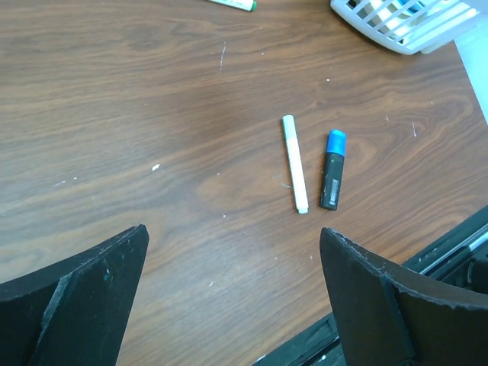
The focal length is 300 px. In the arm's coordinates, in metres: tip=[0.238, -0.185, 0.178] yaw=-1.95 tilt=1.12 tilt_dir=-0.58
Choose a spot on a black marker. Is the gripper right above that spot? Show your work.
Black marker: at (336, 144)
Where the gripper would land: (173, 245)
Offset right in the image: about 0.199 m
Offset up in the image: about 0.132 m
Image right, in the arm's axes = (cos(yaw), sin(yaw)) = (cos(-1.95), sin(-1.95)) = (-0.370, -0.929)
Image up, in the arm's axes = (-sin(yaw), cos(yaw)) = (0.929, -0.370)
Move = offset right * image right + offset up * image up = 0.199 * (-0.370, -0.929) + 0.132 * (0.929, -0.370) = (0.049, -0.234) m
New position = tip + move = (0.238, -0.185) + (0.049, -0.234) = (0.287, -0.419) m
Length of the move = sqrt(0.049^2 + (-0.234)^2) = 0.239 m
Lined up (within 0.02 m)? 0.239 >= 0.02, so no
